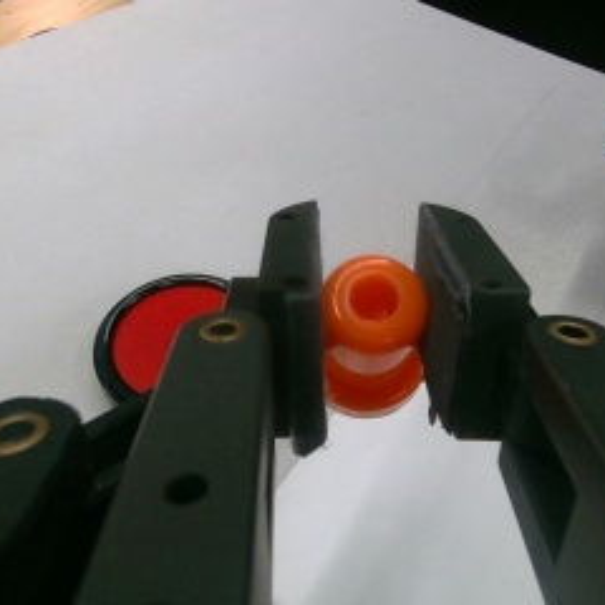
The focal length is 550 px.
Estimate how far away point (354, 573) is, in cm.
17.5
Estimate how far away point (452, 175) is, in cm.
32.1
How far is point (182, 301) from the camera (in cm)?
22.0
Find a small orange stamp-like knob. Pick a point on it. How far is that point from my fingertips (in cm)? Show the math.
Where the fingertips would meet: at (354, 279), depth ≈ 10.8 cm
Small orange stamp-like knob: at (371, 291), depth ≈ 10.1 cm
Forward = object depth − fingertip depth = 10.1 − 10.8 = -0.7 cm
Right of the fingertips ≈ 0.3 cm
Down from the fingertips ≈ 0.3 cm
Total distance = √(forward² + right² + down²) = √((-0.7)² + 0.3² + 0.3²) = 0.8 cm
